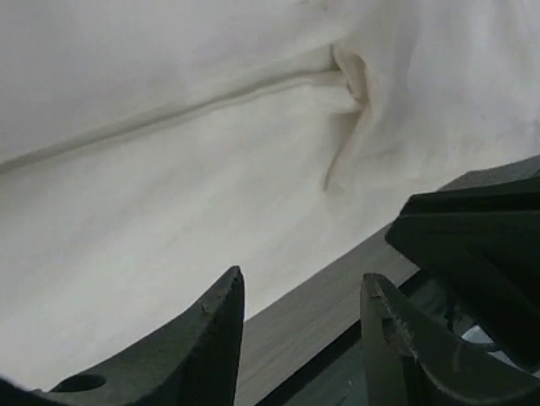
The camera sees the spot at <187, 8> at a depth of 0.176 meters.
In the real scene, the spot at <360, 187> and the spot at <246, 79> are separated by 0.100 meters, point to point.
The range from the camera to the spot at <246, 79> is 0.202 meters.
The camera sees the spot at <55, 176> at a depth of 0.172 meters.
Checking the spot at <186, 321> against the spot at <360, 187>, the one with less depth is the spot at <186, 321>.
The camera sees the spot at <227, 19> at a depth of 0.186 meters.
